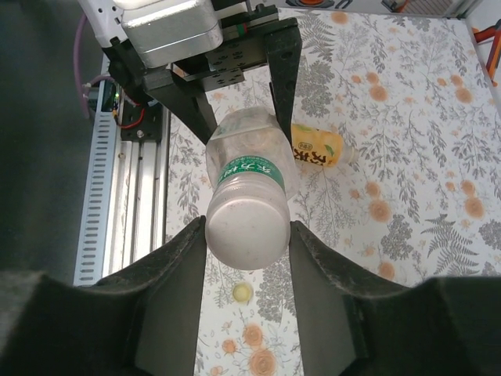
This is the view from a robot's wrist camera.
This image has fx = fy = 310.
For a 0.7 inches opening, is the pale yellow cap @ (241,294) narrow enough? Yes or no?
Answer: no
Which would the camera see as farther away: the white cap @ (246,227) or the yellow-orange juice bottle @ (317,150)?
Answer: the yellow-orange juice bottle
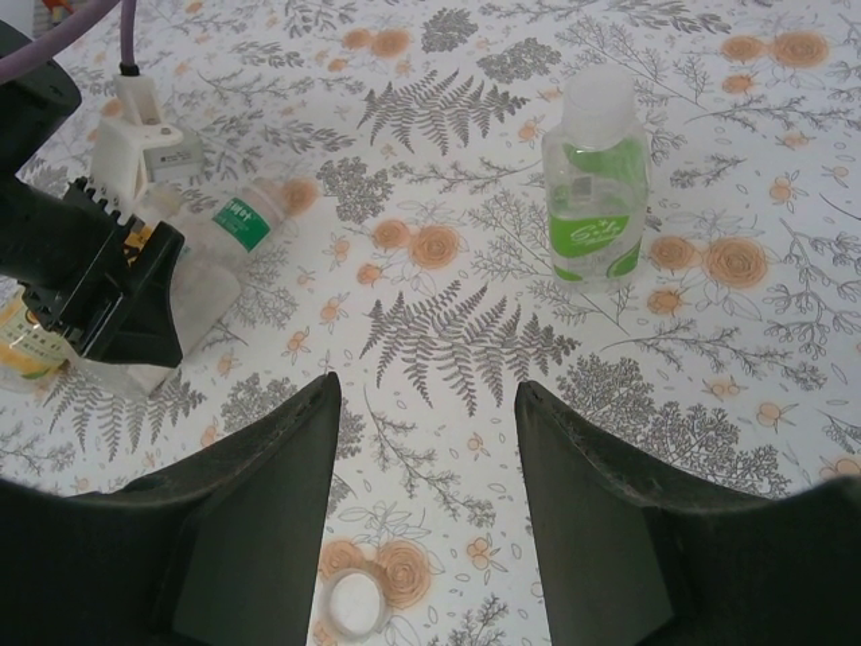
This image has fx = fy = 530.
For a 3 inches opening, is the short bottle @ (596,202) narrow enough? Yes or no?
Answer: yes
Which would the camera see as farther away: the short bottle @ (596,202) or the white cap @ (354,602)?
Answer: the white cap
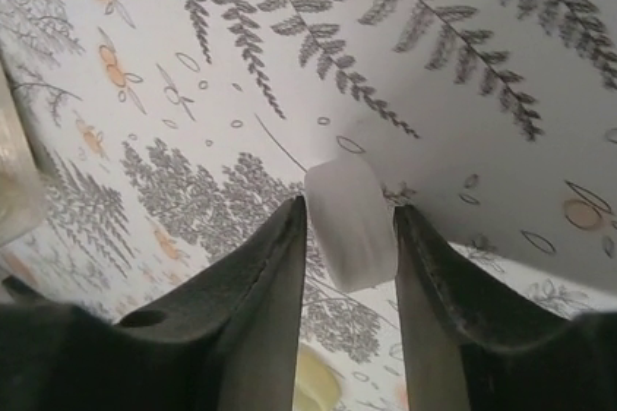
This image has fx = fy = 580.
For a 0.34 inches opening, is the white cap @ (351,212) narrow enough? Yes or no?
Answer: no
